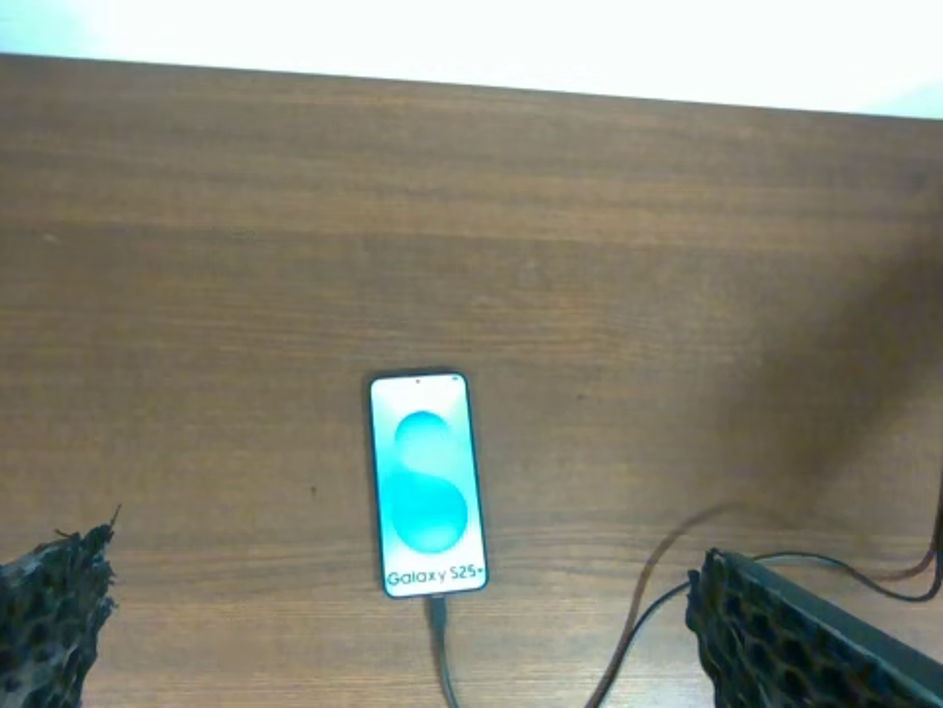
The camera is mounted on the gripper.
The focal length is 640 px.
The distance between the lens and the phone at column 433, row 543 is 46 cm.
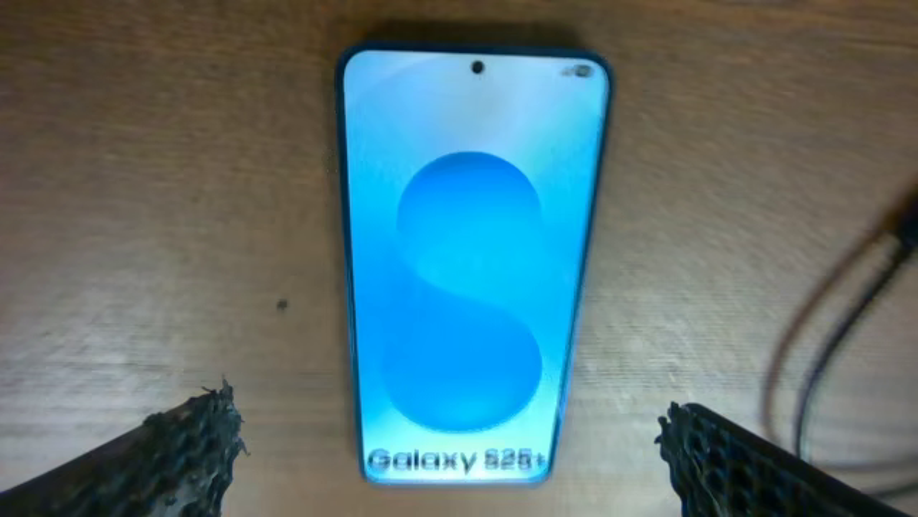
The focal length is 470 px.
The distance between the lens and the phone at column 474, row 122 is 13 cm.
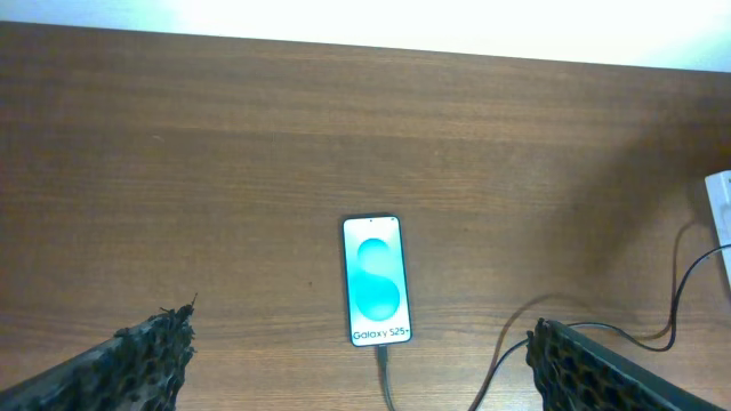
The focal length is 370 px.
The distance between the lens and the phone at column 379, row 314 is 46 cm.
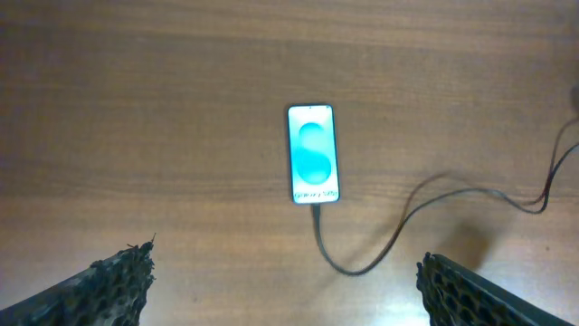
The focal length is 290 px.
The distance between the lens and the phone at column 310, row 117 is 49 cm.
